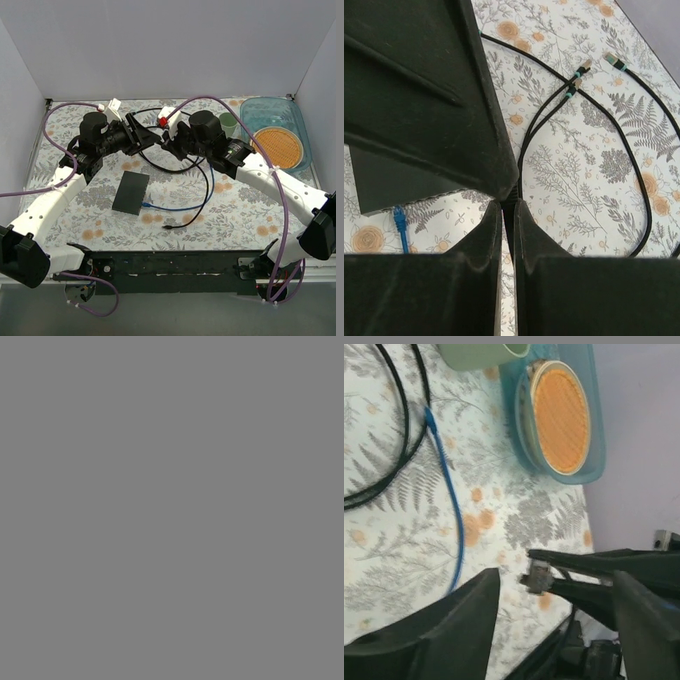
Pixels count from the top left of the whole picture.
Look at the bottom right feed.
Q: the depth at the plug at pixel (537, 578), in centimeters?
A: ~16.6 cm
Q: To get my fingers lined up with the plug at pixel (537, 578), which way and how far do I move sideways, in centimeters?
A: 0.9 cm to the left
